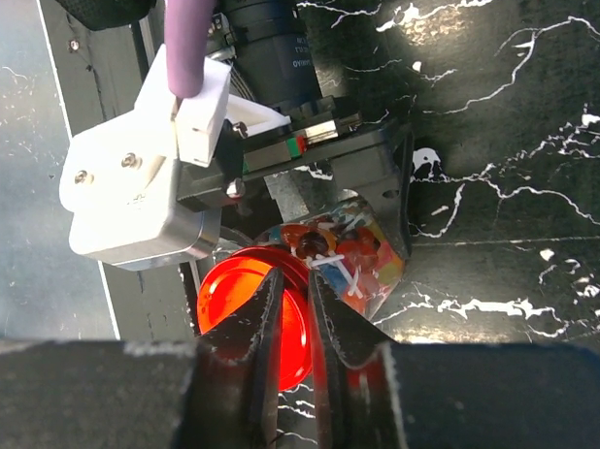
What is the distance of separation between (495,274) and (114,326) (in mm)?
403

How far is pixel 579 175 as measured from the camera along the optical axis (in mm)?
206

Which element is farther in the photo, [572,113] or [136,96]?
[136,96]

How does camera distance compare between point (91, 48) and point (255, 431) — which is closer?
point (255, 431)

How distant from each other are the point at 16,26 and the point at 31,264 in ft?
0.95

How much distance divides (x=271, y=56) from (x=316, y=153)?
5.1cm

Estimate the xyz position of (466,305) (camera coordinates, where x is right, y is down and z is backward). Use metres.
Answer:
(0.109, 0.054, -0.248)

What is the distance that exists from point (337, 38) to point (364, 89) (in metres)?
0.04

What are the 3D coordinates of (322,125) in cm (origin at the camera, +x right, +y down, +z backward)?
(1.0, -4.2, -16.3)

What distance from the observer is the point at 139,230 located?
0.10 m

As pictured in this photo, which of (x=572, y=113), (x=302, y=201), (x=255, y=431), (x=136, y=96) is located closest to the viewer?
(x=255, y=431)

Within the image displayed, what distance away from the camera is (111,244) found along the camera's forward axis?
0.359 feet

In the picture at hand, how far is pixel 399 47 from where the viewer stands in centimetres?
23.7

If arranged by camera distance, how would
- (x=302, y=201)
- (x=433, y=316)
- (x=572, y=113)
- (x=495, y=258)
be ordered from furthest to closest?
(x=302, y=201)
(x=433, y=316)
(x=495, y=258)
(x=572, y=113)

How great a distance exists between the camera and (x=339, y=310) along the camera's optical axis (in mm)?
101

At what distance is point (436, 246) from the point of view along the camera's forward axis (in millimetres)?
250

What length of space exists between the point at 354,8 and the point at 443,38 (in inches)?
2.42

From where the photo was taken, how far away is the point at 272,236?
19.2cm

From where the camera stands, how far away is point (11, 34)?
425 millimetres

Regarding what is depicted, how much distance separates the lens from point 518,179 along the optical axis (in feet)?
0.72

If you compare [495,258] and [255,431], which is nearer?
[255,431]

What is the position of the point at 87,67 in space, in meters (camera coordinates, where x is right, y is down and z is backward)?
(-0.208, -0.154, -0.371)

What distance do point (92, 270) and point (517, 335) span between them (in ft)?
1.40
